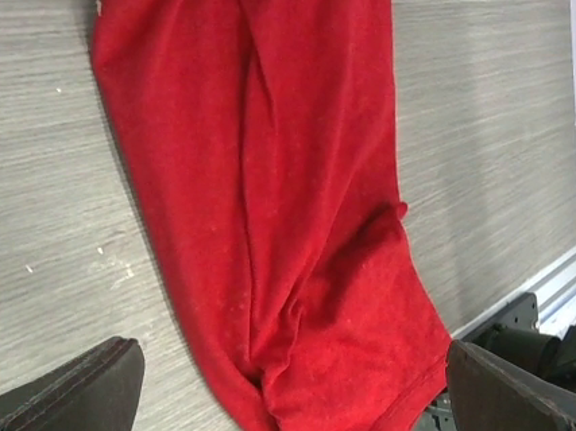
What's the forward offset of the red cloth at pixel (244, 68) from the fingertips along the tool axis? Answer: About 21 cm.
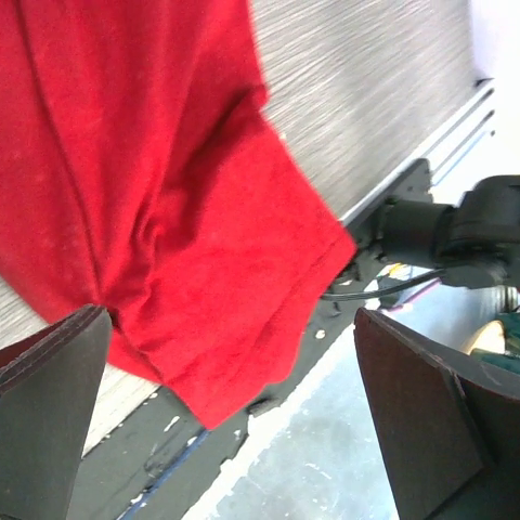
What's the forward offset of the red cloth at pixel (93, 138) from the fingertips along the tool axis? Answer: About 10 cm.
